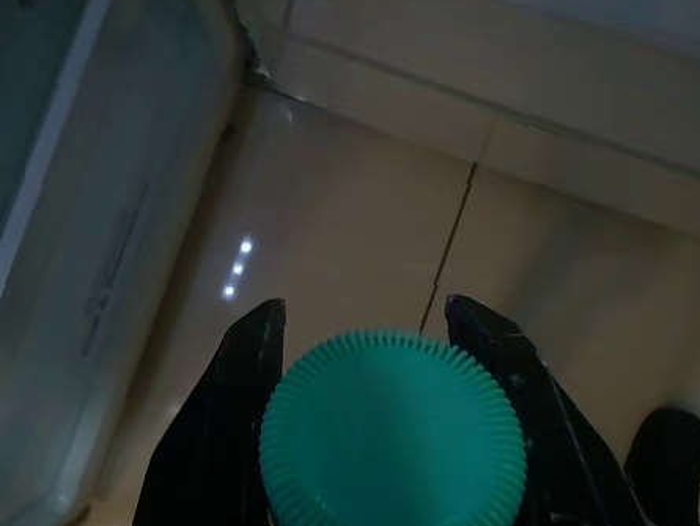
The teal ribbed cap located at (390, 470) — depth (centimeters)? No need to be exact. 7
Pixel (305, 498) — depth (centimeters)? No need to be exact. 6
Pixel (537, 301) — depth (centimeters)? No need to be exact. 65
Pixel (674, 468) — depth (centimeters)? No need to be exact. 62
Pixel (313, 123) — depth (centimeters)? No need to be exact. 65
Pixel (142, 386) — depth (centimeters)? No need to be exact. 62
